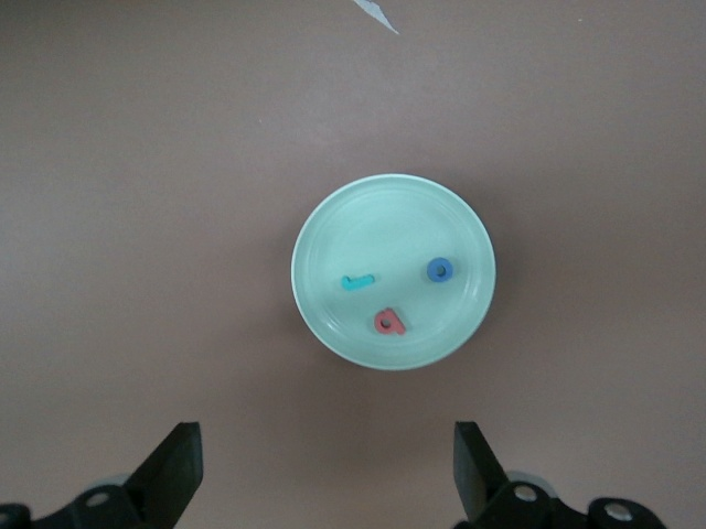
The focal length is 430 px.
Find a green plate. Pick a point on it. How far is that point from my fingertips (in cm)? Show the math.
Where the fingertips would meet: at (329, 430), depth ≈ 16.4 cm
Green plate: at (366, 247), depth ≈ 42.9 cm
Ahead = object depth - fingertip depth = 42.9 - 16.4 = 26.5 cm
Right of the fingertips ≈ 2.1 cm
Down from the fingertips ≈ -8.4 cm
Distance = √(ahead² + right² + down²) = √(26.5² + 2.1² + (-8.4)²) = 27.9 cm
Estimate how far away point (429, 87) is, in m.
0.393
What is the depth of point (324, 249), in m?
0.428
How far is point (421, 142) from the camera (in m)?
0.406
